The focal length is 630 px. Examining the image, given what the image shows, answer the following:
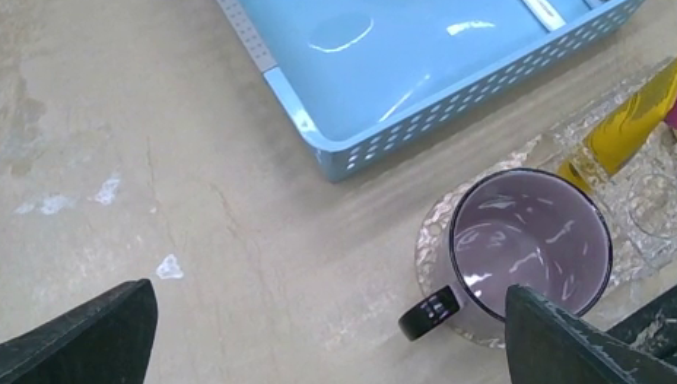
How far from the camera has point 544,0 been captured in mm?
481

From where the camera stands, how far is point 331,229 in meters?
0.427

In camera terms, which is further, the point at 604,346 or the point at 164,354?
the point at 164,354

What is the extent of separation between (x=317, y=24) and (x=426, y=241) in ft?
0.604

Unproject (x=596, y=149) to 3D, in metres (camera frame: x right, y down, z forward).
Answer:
(0.149, -0.024, 0.359)

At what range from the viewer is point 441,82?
464 millimetres

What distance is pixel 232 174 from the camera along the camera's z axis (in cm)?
43.8

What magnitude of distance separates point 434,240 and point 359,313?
71 mm

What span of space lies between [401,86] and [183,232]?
187 mm

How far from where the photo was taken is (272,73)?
36.9cm

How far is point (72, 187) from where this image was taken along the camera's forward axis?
16.97 inches

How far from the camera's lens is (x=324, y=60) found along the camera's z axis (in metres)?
0.466

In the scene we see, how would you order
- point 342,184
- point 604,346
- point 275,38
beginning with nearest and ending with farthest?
point 604,346 → point 342,184 → point 275,38

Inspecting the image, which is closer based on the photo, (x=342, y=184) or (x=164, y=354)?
(x=164, y=354)

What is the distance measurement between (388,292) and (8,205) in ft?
0.855

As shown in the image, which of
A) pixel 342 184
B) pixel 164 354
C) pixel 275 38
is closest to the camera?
pixel 164 354

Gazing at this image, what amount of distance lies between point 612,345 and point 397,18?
41.1 centimetres

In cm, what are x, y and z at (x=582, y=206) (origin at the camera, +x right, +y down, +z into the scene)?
(13.6, 0.8, 34.5)

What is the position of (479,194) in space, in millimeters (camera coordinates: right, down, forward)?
(79, 2, 351)

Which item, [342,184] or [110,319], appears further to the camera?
[342,184]

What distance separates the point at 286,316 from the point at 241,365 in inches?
1.63

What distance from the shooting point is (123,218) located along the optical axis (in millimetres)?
426

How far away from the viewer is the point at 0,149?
43.8cm
